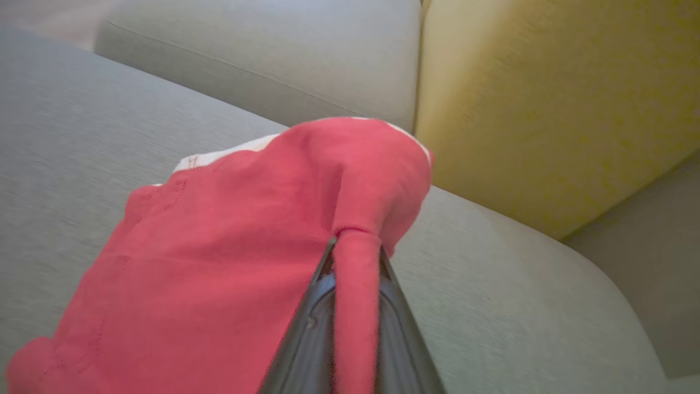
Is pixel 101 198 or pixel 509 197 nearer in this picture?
pixel 101 198

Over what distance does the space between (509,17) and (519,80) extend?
0.080 meters

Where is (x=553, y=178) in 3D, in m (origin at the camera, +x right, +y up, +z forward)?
(0.287, 0.058, 0.376)

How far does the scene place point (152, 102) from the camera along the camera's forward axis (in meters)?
0.266

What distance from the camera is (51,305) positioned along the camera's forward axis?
13.5cm

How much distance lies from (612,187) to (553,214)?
0.081 meters

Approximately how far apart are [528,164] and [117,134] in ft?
1.538

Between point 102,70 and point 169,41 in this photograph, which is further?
point 169,41

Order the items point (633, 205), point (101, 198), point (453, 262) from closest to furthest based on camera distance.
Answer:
1. point (101, 198)
2. point (453, 262)
3. point (633, 205)

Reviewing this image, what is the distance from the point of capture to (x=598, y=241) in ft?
1.423

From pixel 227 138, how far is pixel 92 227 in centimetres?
13.4

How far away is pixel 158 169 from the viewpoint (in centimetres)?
21.0

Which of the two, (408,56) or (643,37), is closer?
(643,37)

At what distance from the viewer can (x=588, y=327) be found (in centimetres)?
25.0

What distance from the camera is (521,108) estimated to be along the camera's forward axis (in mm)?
325

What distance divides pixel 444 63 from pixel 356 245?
544mm

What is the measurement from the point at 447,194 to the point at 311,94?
26.7 cm

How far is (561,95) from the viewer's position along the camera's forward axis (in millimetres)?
302

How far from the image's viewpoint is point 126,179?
196 mm

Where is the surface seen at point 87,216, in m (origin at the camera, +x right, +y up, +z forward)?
(-0.171, 0.002, 0.170)

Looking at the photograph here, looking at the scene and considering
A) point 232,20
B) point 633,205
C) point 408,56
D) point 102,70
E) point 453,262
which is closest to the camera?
point 453,262

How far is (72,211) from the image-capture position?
169 mm

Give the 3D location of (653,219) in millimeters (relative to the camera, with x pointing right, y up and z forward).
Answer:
(434, 0, 365)
